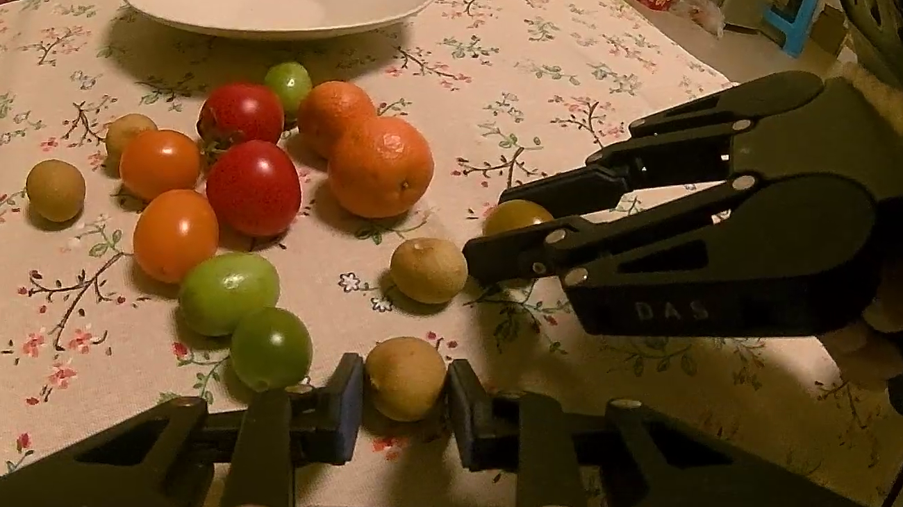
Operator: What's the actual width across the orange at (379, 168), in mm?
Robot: 43 mm
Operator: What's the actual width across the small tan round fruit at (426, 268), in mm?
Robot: 28 mm
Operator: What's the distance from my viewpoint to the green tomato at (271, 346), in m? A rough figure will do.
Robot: 0.15 m
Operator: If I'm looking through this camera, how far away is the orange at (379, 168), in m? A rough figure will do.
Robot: 0.20 m
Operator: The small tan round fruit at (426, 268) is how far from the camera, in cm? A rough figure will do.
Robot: 18 cm
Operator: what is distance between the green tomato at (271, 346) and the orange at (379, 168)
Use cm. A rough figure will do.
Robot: 8 cm
